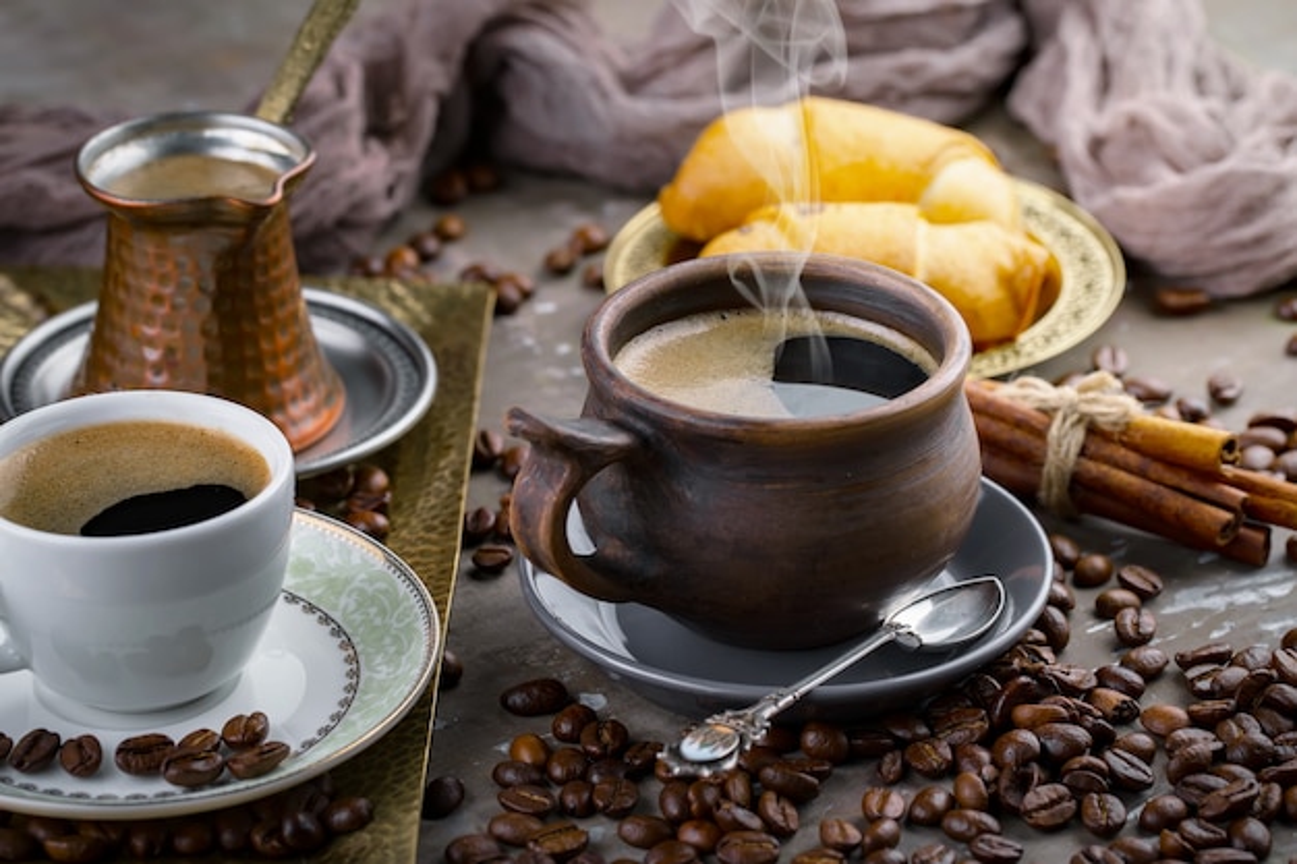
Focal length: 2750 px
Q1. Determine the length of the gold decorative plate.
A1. 168 mm.

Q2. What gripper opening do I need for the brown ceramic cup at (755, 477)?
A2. 112 mm.

